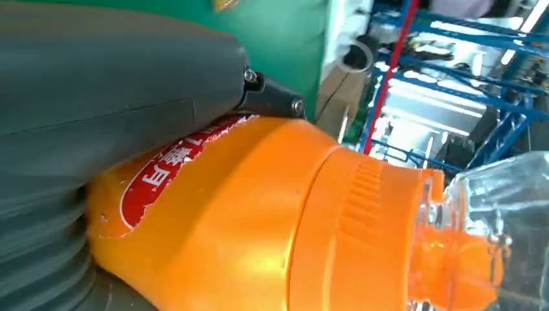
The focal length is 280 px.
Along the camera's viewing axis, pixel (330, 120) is 91 centimetres out.
